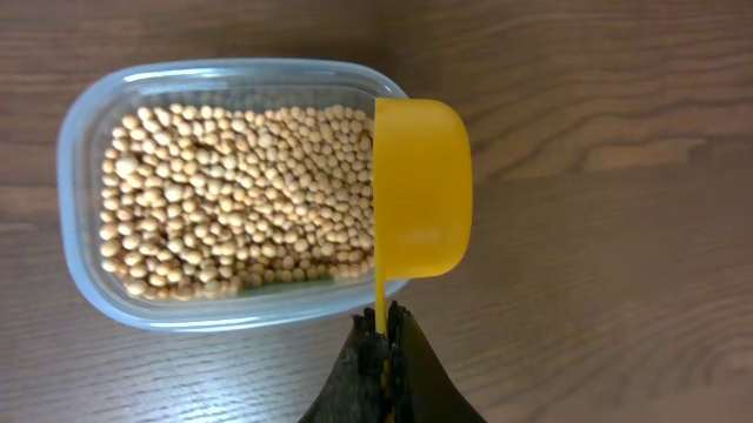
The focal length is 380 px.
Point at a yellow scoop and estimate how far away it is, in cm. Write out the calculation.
Position in the image: (430, 257)
Endpoints: (374, 216), (471, 216)
Span in the image = 471 − 374 = 97 px
Real span ≈ 2.6 cm
Distance from the camera = focal length × real span / span in the image = 380 × 2.6 / 97 = 10.2 cm
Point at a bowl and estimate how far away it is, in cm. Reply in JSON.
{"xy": [237, 84], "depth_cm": 17.7}
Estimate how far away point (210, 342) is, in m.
0.233
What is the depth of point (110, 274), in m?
0.161
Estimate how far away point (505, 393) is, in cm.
27.1
